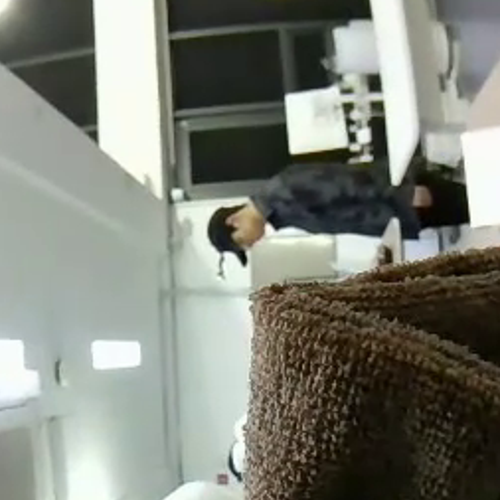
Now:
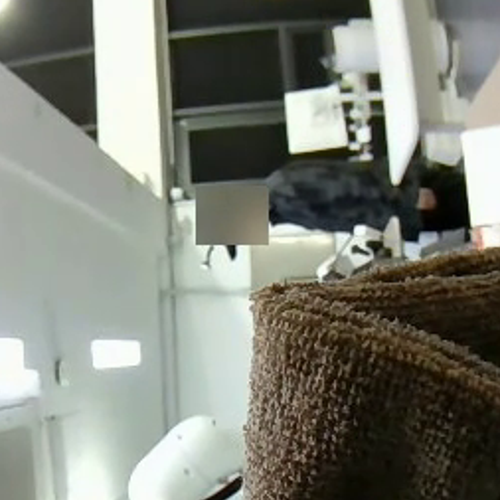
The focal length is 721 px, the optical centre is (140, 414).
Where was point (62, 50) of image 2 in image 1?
[63, 50]
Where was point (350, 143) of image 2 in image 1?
[351, 144]
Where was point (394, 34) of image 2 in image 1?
[394, 35]
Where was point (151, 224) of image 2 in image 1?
[151, 225]
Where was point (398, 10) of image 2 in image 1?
[398, 11]
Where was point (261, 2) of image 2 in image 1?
[262, 3]
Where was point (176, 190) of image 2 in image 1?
[177, 191]
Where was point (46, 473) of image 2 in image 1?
[46, 473]
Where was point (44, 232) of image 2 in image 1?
[44, 232]
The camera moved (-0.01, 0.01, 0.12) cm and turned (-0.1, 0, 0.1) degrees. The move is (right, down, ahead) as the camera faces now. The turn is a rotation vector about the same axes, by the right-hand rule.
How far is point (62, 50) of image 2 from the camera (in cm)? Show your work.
Match in image 1: (63, 50)
Lens distortion: too large to triangulate
Estimated depth ≈ 569.4 cm
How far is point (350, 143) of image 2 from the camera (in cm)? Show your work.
Match in image 1: (351, 144)
Lens distortion: too large to triangulate
Estimated depth ≈ 455.6 cm
